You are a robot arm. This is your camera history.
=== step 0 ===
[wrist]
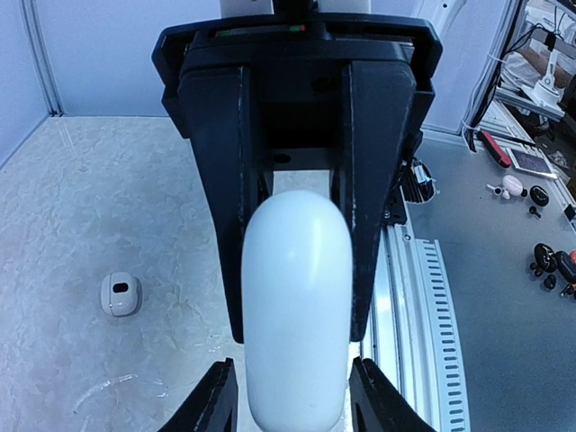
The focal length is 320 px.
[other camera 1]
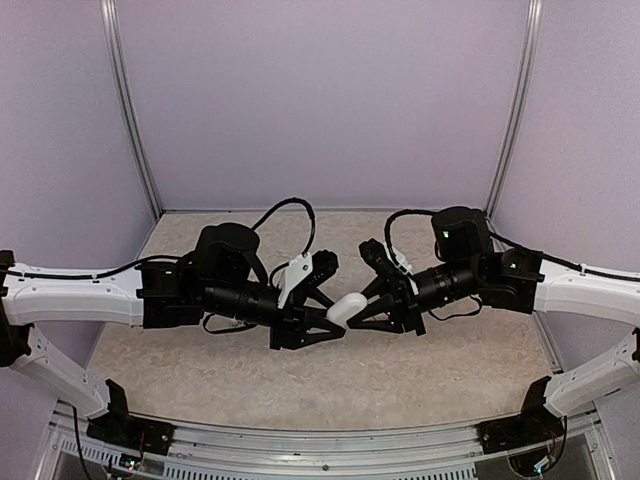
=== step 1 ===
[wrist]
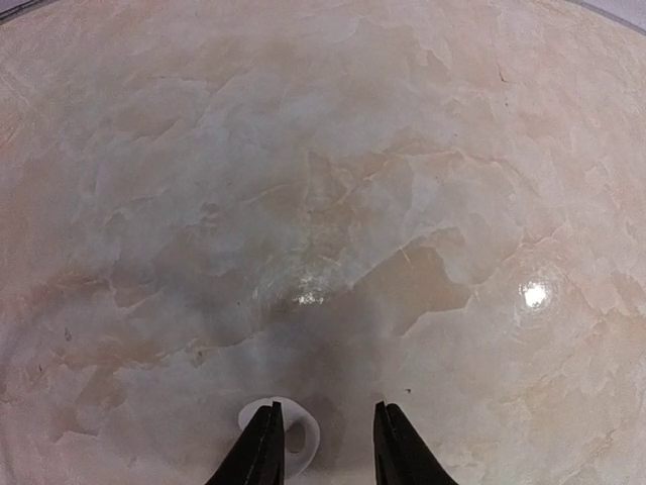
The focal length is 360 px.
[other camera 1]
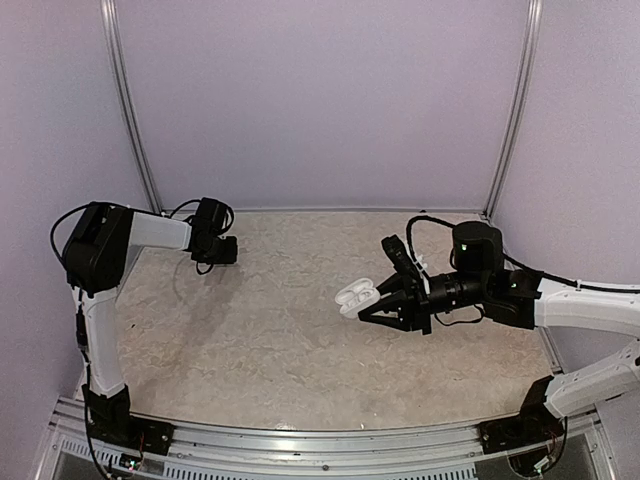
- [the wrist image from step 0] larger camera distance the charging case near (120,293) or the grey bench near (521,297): The grey bench
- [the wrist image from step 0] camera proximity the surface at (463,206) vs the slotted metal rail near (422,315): The slotted metal rail near (422,315)
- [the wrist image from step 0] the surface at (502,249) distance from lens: 433 mm
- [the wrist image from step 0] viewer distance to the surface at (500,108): 821 mm
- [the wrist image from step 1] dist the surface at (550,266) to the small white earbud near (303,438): 116 mm
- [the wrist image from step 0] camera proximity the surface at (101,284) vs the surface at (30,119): The surface at (101,284)
